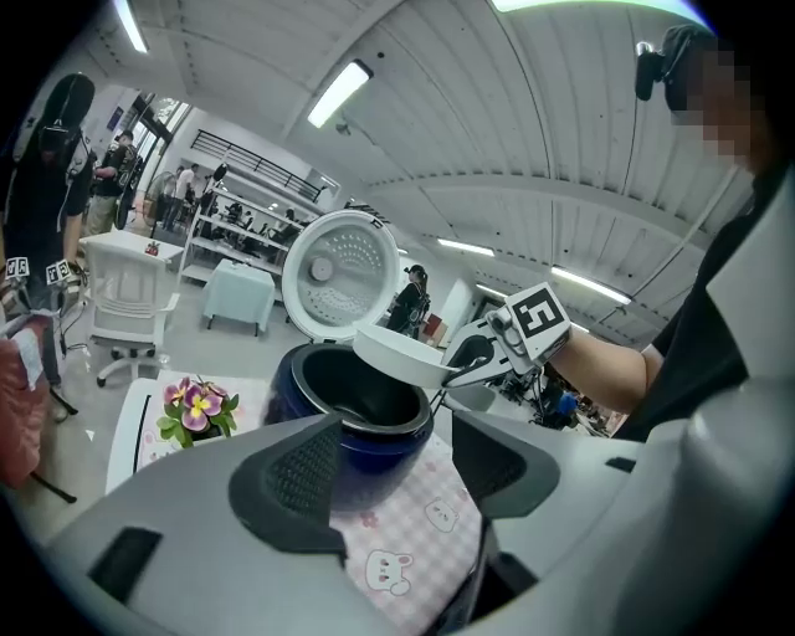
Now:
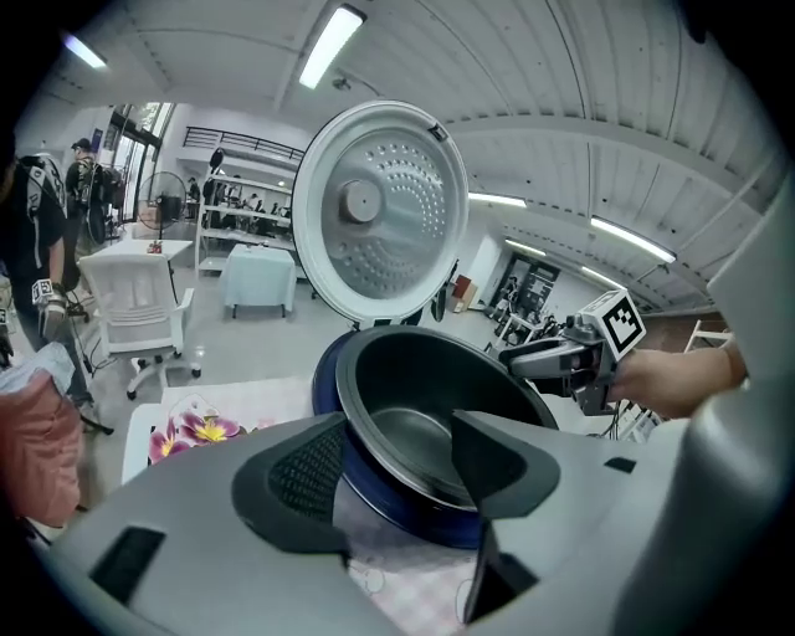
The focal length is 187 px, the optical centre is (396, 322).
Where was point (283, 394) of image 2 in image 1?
[254, 389]
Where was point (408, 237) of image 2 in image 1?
[352, 288]
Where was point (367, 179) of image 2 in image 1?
[326, 255]
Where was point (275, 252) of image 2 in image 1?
[257, 273]
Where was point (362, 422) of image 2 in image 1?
[300, 377]
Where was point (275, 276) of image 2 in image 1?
[254, 295]
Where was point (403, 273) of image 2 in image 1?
[347, 310]
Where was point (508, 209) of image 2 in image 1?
[479, 257]
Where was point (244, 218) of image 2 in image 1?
[233, 233]
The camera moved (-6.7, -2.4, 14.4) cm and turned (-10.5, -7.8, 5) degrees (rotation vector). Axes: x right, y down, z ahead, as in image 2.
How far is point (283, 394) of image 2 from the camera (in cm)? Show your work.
Match in image 1: (254, 389)
Lens distortion: too large to triangulate
Estimated depth ≈ 32.7 cm
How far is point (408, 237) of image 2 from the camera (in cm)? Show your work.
Match in image 1: (352, 288)
Lens distortion: small
Corrected for the turn = (352, 288) rotated by (10.5, 7.8, -5) degrees = (372, 255)
Parallax in x = 372 - 408 = -36 px
Pixels from centre = 372 - 396 = -24 px
Depth = (focal length · move right - pixels from centre · move ahead) / parallax = (187 · (-6.7) - (-24) · 14.4) / (-36) = (-1252.9 - (-345.6)) / (-36) = -907.3 / (-36) = 25.2 cm
